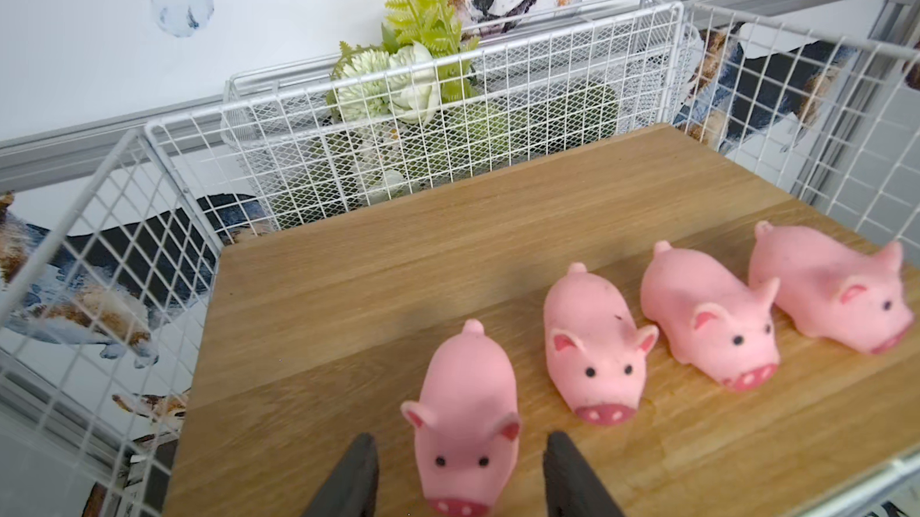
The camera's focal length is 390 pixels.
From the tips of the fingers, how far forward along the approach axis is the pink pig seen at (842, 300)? 1.6 in
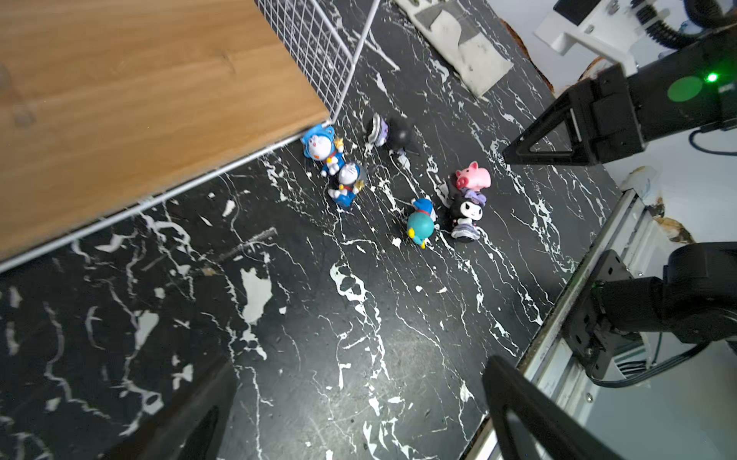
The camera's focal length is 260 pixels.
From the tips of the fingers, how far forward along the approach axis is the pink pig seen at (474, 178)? 9.5 in
